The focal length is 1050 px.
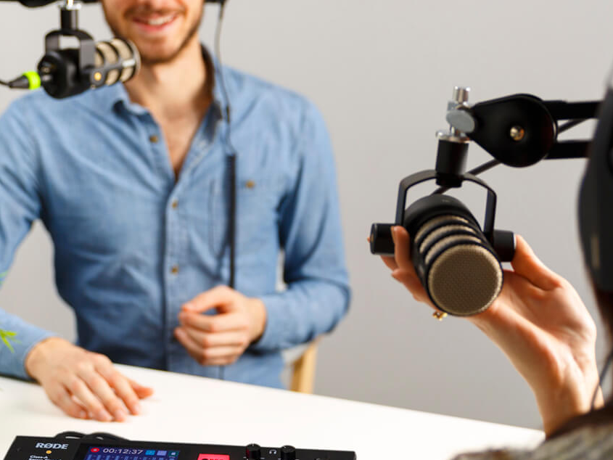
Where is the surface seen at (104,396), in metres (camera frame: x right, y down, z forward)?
(-0.27, 0.23, 1.42)

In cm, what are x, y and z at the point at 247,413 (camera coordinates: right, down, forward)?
(-8, 25, 145)

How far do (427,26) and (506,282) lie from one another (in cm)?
139

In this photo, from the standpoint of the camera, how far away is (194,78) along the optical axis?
2.10m

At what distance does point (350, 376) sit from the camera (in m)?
2.71

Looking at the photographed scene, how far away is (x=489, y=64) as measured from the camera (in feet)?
8.07

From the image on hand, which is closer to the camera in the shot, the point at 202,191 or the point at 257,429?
the point at 257,429

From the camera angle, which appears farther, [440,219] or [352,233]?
[352,233]

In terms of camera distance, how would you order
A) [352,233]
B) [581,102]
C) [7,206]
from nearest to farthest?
1. [581,102]
2. [7,206]
3. [352,233]

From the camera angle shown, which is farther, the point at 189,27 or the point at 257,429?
the point at 189,27

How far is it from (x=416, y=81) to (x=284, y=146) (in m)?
0.55

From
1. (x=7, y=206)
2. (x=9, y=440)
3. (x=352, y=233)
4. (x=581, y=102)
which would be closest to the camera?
(x=581, y=102)

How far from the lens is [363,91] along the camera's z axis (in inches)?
101

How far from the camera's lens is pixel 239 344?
70.5 inches

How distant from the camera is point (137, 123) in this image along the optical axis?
2.02 metres

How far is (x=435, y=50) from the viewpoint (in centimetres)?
249

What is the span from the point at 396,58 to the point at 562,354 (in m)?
1.50

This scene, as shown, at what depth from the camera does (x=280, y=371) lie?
2019 mm

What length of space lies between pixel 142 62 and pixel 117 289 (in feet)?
1.45

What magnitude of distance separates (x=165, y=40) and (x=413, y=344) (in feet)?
3.43

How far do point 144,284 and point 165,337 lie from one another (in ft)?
0.36

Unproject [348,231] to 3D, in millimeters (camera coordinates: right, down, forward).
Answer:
(106, 5, 2652)

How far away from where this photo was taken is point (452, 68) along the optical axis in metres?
2.49
